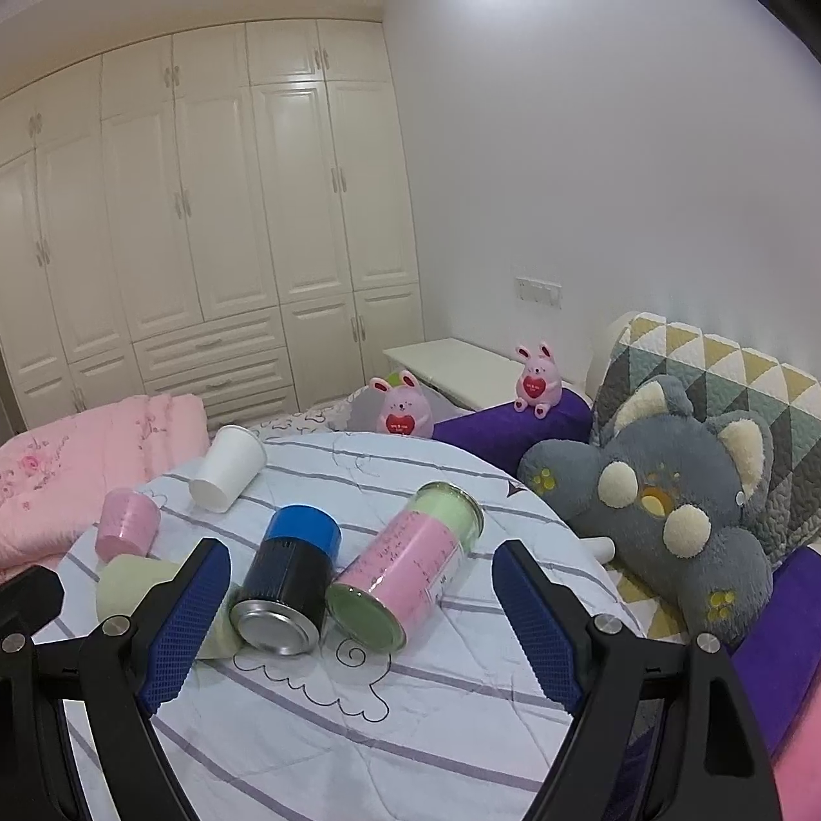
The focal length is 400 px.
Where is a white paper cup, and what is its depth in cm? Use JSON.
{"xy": [236, 454], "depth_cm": 43.7}
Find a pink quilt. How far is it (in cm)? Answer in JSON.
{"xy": [39, 492], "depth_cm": 80.7}
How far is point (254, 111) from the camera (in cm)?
142.0
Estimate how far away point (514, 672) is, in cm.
21.8
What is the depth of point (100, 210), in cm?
138.1
